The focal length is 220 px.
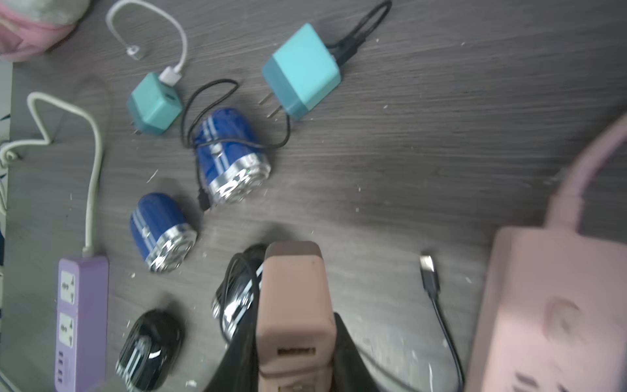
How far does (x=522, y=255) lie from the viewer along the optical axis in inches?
4.16

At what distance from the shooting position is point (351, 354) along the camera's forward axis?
6.9 cm

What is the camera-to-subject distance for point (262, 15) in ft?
0.66

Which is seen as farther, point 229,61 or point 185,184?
point 185,184

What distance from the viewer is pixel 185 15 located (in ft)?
0.79

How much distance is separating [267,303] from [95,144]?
354mm

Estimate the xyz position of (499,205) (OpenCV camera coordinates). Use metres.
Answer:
(0.117, 0.004, 0.130)

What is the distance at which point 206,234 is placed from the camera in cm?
22.3

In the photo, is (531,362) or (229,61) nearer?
(531,362)

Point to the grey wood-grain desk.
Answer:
[424, 152]

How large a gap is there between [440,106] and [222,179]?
0.525 feet

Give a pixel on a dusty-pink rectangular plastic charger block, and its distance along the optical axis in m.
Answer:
(292, 282), 0.089 m

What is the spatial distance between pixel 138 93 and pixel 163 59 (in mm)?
59

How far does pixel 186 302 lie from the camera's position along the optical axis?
0.23m

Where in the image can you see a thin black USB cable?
[430, 282]

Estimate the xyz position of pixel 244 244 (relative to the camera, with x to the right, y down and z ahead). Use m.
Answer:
(-0.054, 0.041, 0.204)

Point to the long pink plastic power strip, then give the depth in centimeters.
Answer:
[550,305], 10.1 centimeters

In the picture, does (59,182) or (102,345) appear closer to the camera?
(102,345)

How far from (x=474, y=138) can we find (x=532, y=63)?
1.83 inches

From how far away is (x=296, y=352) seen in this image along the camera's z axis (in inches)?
3.00

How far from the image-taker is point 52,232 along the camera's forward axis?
13.81 inches
